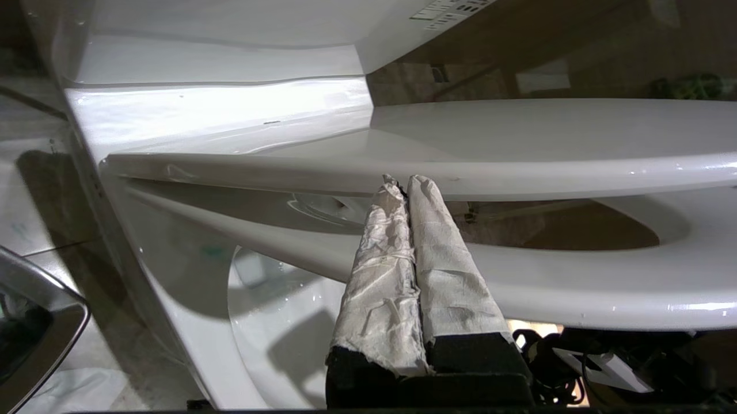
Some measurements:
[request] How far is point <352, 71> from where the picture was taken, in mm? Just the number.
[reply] 572
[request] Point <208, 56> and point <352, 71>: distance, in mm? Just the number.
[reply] 249
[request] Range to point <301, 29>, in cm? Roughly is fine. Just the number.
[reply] 37
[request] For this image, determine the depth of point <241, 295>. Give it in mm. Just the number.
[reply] 617
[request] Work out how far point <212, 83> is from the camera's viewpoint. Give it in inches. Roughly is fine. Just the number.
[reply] 17
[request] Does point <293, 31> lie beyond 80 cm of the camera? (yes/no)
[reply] no
